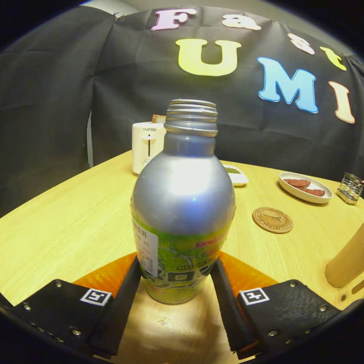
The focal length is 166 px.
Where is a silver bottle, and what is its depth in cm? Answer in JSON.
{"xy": [182, 202], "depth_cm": 7.6}
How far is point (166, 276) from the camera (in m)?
0.101
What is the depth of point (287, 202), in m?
0.359
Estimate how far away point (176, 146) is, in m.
0.081
